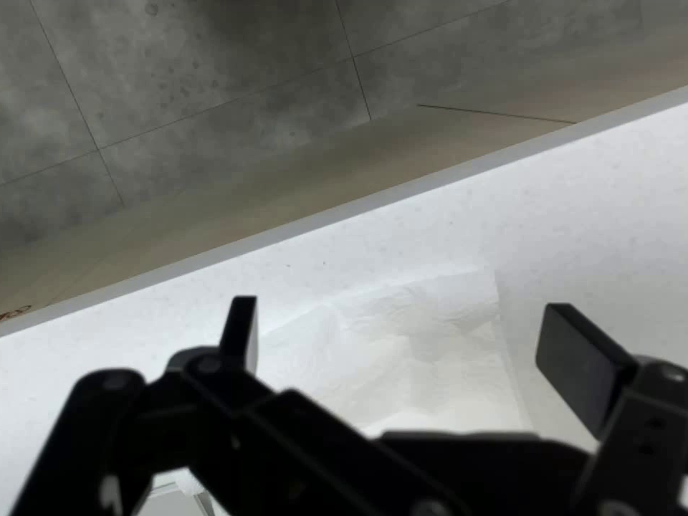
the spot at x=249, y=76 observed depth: 1134 millimetres.
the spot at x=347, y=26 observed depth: 1125 millimetres.
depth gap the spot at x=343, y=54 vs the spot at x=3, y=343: 786 millimetres.
